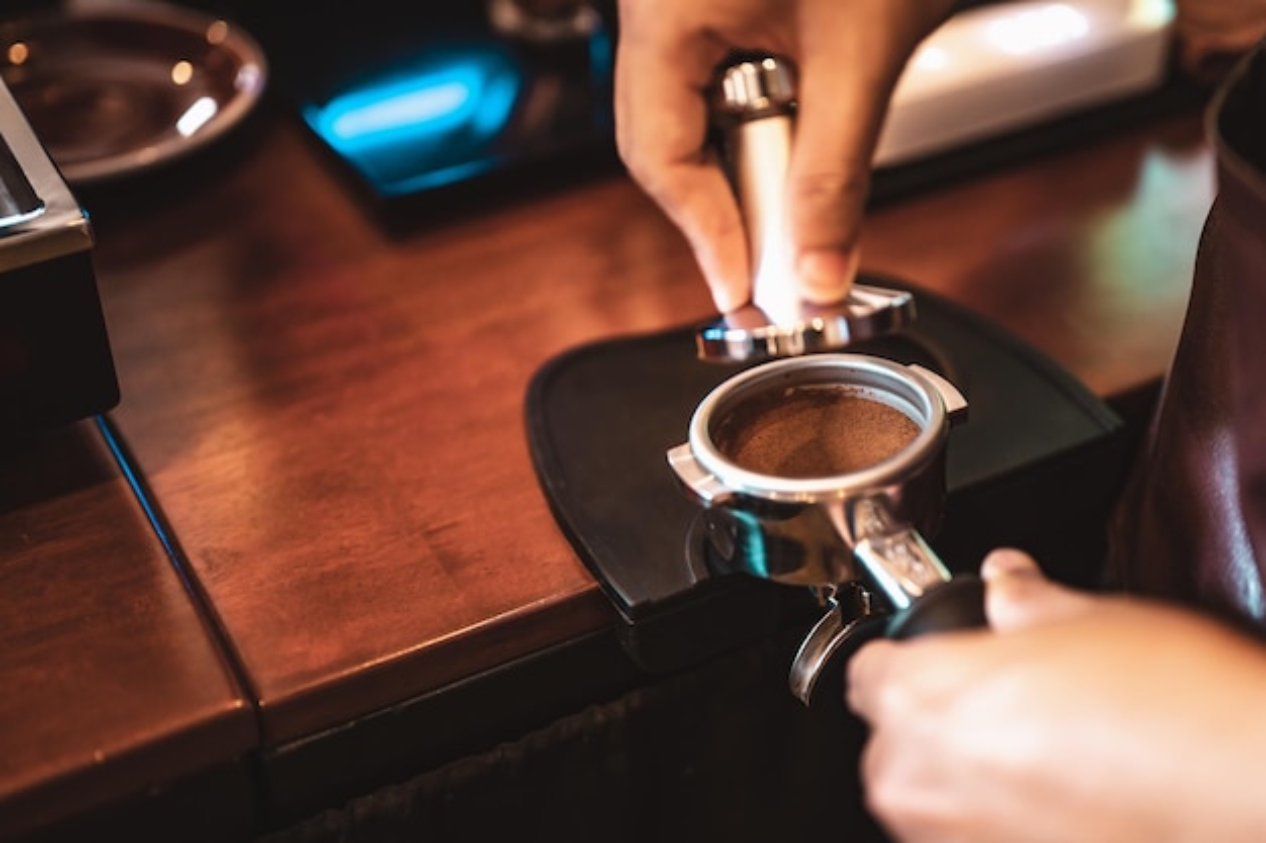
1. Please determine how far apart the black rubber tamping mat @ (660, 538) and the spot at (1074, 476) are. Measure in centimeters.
13.2
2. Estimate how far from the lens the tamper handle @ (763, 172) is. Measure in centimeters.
64.7
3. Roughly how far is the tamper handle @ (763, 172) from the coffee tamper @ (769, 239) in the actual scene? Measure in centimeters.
2.0
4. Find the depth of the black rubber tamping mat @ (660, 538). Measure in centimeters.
64.5
